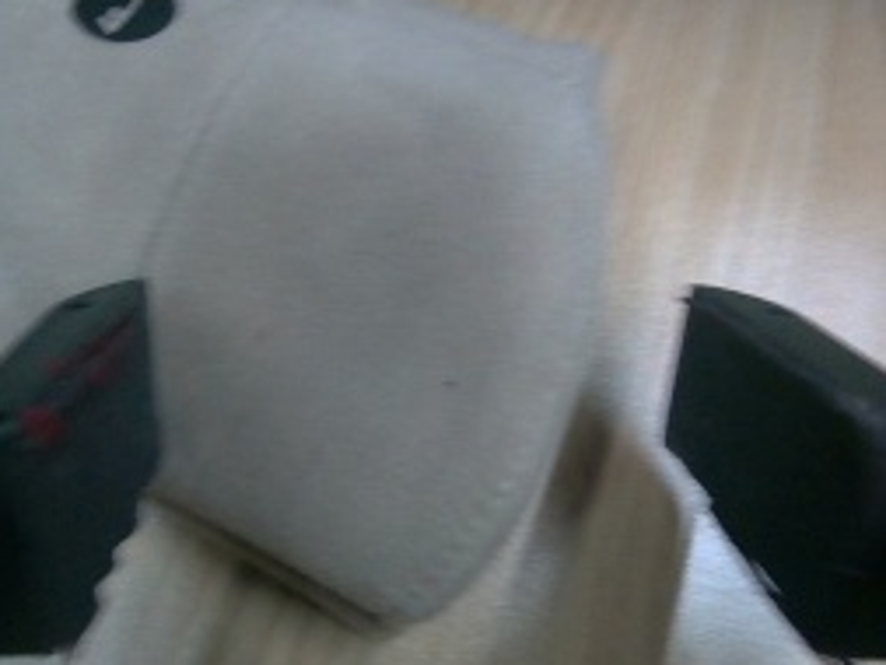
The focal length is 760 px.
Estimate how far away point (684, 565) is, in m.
0.102
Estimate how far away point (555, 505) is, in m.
0.106
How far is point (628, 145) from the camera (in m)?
0.130
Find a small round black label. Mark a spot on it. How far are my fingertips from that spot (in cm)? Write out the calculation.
Where the fingertips would meet: at (408, 358), depth ≈ 11.4 cm
Small round black label: at (124, 12), depth ≈ 9.9 cm
Ahead = object depth - fingertip depth = 9.9 - 11.4 = -1.5 cm
Right of the fingertips ≈ -3.8 cm
Down from the fingertips ≈ -4.6 cm
Total distance = √(ahead² + right² + down²) = √((-1.5)² + (-3.8)² + (-4.6)²) = 6.2 cm
